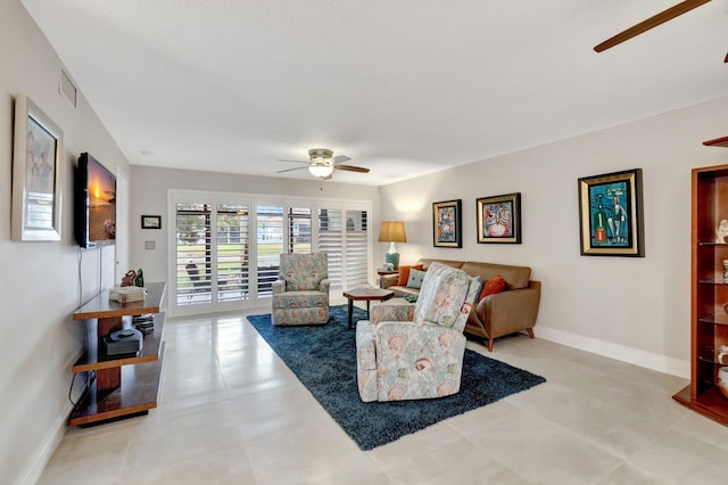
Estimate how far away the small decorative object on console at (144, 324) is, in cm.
310.0
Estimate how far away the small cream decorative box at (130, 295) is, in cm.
254.7
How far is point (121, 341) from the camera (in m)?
2.361
